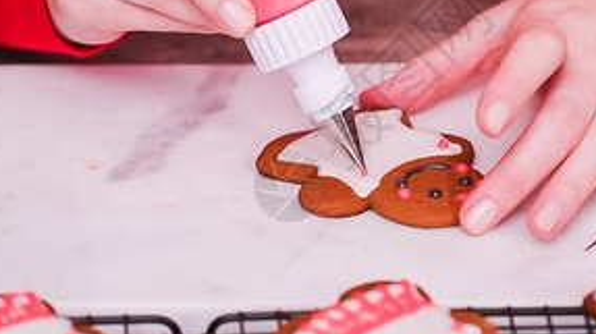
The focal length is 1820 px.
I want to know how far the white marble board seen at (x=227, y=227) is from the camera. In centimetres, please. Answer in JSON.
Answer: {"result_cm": 82.8}
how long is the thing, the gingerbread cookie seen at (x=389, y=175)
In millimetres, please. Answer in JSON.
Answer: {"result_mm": 105}
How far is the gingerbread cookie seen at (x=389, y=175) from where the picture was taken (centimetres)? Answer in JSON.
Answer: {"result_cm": 85.4}
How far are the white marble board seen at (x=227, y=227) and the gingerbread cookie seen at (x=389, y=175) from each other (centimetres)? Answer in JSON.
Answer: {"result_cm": 8.2}
